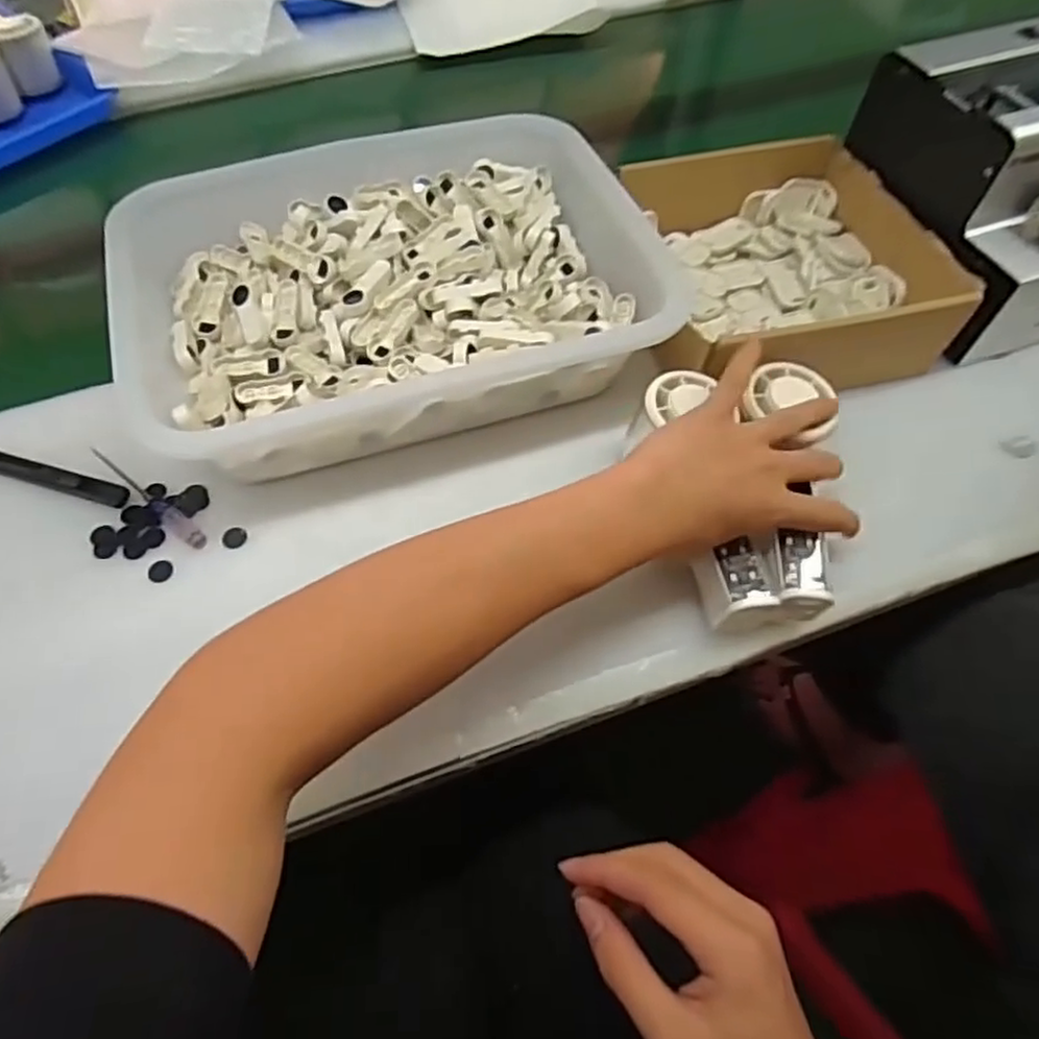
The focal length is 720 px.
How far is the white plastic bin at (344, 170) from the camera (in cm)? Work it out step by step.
Opposite edges: (110, 371), (664, 241)
Physical size: about 40.9 cm
Size in pixels = sqrt((664 - 110)^2 + (371 - 241)^2) = 569 px
Depth = focal length * physical size / size in pixels = 720 * 40.9 / 569 = 51.8 cm
